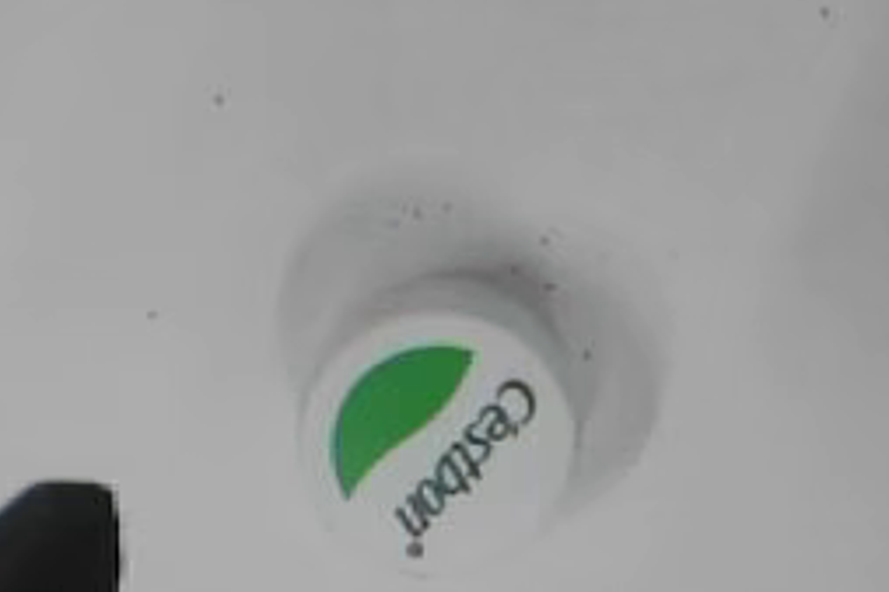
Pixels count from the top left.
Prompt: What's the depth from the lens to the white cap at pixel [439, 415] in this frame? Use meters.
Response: 0.186 m

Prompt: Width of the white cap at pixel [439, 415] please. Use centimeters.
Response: 2.9 cm

